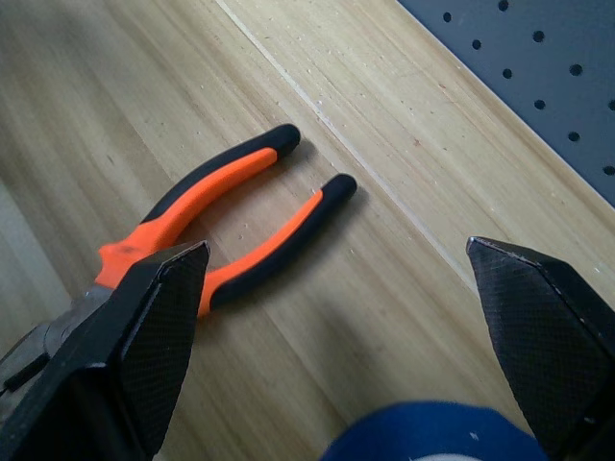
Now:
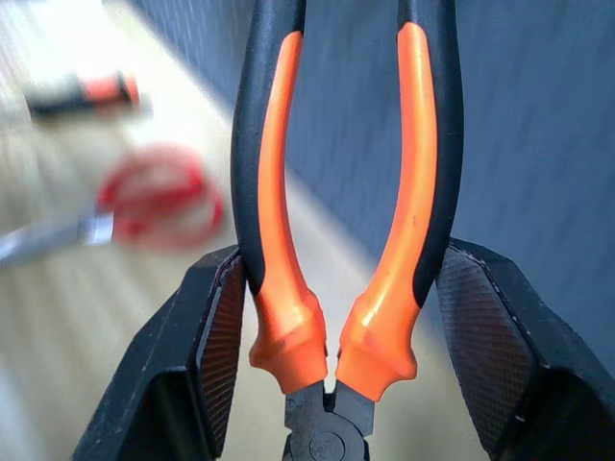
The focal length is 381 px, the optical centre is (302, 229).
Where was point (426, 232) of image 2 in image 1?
moved
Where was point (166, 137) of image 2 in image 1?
out of view
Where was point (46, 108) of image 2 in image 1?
out of view
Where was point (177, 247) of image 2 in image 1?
out of view
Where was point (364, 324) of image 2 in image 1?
moved
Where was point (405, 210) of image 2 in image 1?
moved
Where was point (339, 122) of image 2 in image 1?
out of view
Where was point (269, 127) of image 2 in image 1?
moved
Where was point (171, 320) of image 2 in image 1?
on the gripper
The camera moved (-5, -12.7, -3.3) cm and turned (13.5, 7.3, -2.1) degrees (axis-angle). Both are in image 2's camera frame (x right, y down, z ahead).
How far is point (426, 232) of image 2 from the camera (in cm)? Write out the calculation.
In image 1: it moved, so can't triangulate
Depth by eye ≈ 8.3 cm
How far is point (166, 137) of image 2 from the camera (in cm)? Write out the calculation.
In image 1: out of view, so can't triangulate
Depth by eye ≈ 35.0 cm
